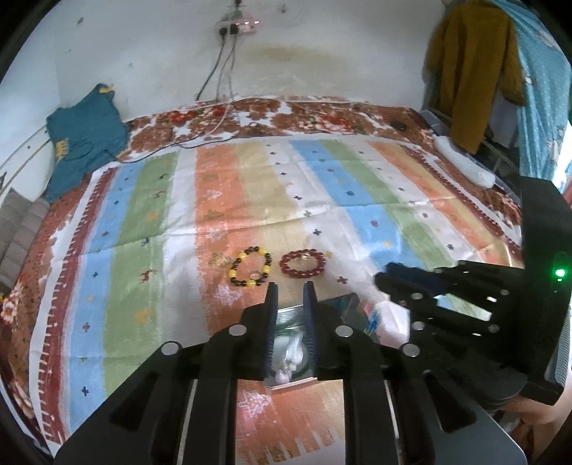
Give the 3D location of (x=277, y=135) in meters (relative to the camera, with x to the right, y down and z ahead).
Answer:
(-0.048, -0.380, 0.769)

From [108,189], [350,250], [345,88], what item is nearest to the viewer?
[350,250]

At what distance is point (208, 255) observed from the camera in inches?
14.62

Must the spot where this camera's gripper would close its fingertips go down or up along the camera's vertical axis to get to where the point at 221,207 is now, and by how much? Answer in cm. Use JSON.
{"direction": "up", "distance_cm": 9.6}

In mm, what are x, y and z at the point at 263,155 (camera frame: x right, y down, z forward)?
(-81, -249, 643)

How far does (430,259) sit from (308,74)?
1.003 metres

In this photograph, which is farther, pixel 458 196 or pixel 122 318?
pixel 458 196

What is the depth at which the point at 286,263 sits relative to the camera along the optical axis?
38.3 centimetres

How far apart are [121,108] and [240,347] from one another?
1.233 meters

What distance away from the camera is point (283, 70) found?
0.843 m

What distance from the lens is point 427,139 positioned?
0.944 meters

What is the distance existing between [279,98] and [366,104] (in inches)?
19.95

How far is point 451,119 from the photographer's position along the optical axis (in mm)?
839

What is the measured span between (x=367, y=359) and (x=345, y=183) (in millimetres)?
557

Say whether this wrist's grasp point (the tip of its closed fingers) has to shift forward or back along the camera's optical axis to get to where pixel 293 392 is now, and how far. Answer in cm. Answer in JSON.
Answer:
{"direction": "forward", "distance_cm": 9.9}

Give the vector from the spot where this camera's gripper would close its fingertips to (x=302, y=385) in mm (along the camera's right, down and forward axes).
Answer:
(17, 155, 103)

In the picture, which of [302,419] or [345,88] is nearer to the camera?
[302,419]

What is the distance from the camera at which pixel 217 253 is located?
37.8 cm

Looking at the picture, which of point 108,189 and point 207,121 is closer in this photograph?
point 108,189

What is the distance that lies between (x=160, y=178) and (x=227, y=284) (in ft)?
1.314

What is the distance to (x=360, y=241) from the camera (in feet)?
1.407

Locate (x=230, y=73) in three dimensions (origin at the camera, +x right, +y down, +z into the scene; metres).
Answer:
(-0.280, -0.757, 0.791)

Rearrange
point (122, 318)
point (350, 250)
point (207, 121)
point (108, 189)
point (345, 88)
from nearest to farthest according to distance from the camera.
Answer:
point (122, 318), point (350, 250), point (108, 189), point (207, 121), point (345, 88)

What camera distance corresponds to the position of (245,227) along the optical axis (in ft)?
1.413

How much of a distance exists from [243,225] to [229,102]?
76.6 centimetres

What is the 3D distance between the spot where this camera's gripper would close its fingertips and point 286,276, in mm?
237

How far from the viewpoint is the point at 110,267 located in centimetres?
32.1
